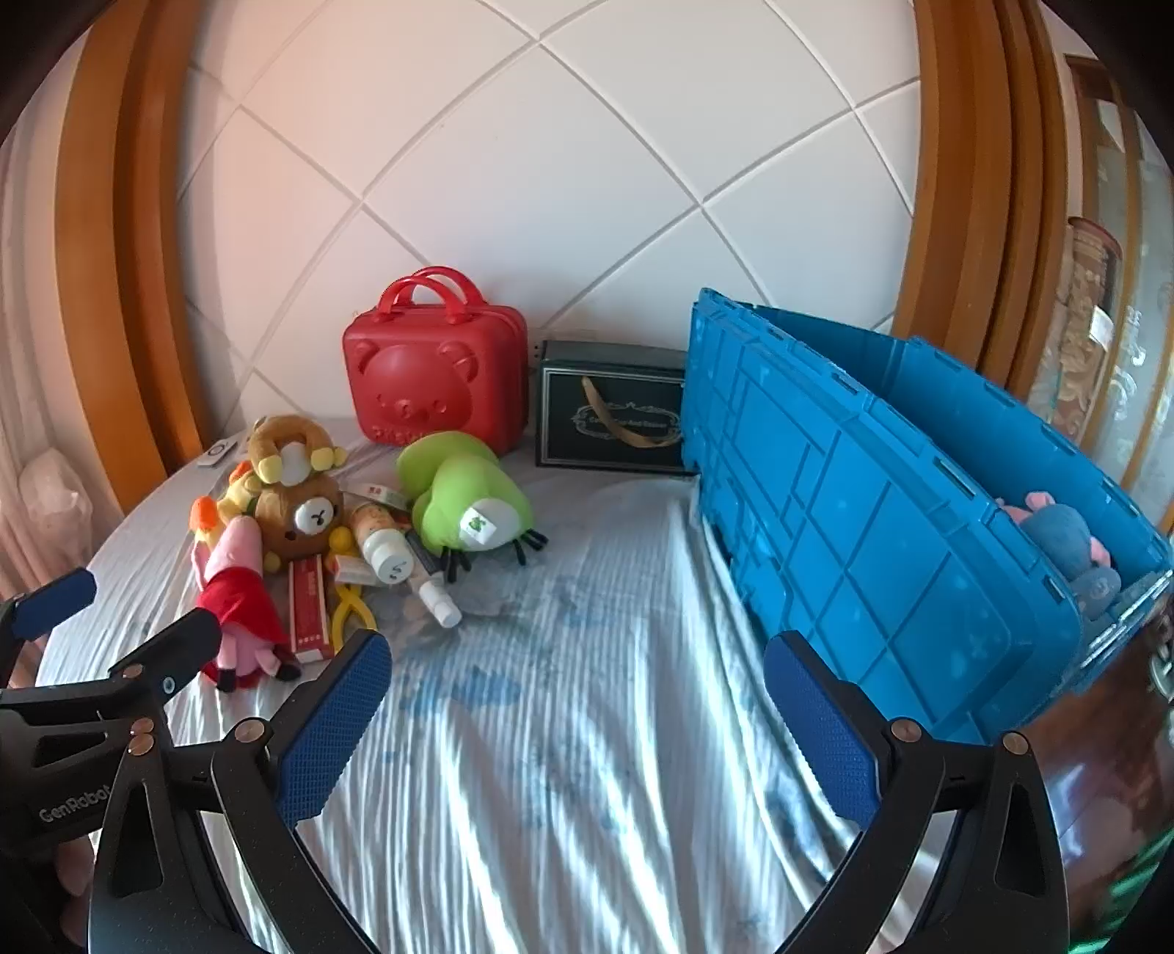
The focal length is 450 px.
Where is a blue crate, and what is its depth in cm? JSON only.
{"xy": [853, 459], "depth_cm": 23.4}
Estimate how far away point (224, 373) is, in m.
0.73
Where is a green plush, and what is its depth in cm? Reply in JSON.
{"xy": [470, 508], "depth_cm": 47.2}
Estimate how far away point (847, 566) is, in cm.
23.9
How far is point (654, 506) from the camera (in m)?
0.64
